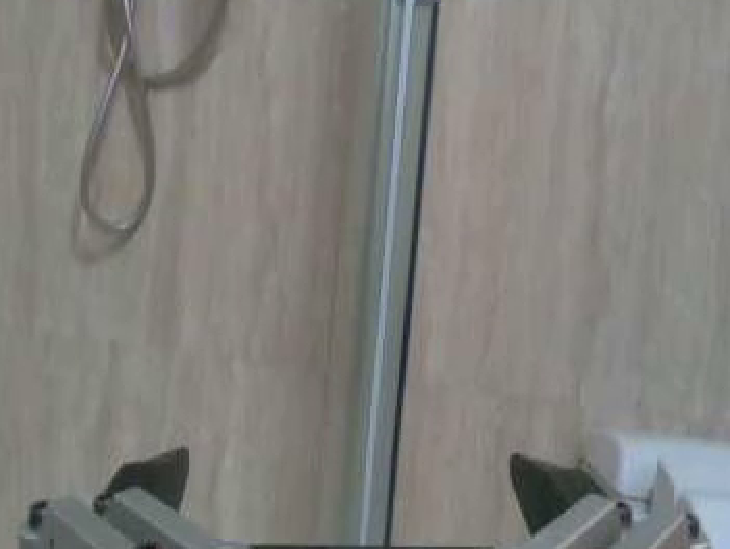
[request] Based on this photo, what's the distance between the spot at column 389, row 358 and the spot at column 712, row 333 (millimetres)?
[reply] about 780 mm
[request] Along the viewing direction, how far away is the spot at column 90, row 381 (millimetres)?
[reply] about 1187 mm
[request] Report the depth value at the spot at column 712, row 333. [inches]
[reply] about 52.0 in
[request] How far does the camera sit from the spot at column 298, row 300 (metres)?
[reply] about 1.222 m
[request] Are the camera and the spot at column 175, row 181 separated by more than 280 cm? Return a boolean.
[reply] false
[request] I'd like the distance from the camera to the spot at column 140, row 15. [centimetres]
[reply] about 116.3 cm
